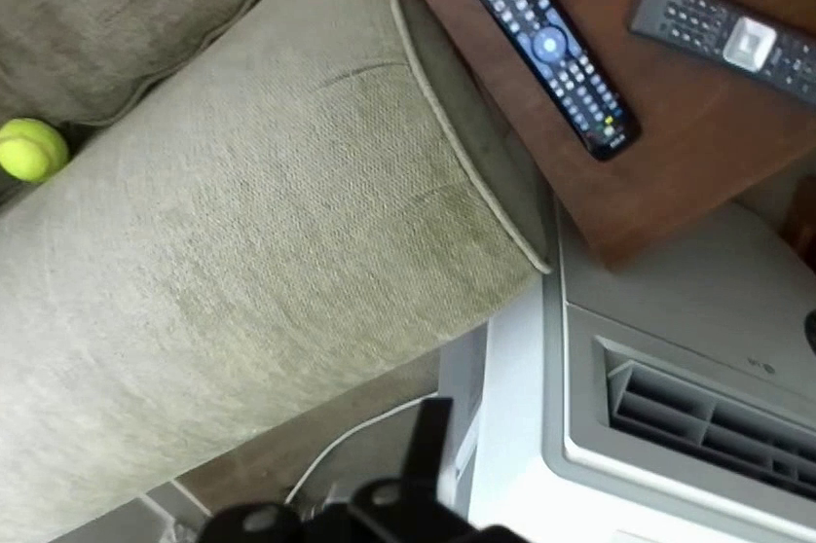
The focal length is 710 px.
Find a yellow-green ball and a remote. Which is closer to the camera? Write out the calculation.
Yellow-green ball: pixel (31, 151), depth ≈ 74.1 cm
Remote: pixel (546, 54), depth ≈ 57.6 cm
Depths: 57.6 < 74.1
Closer to the camera: remote
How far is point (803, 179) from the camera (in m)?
1.247
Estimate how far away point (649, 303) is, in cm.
69.8
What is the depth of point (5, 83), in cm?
72.9
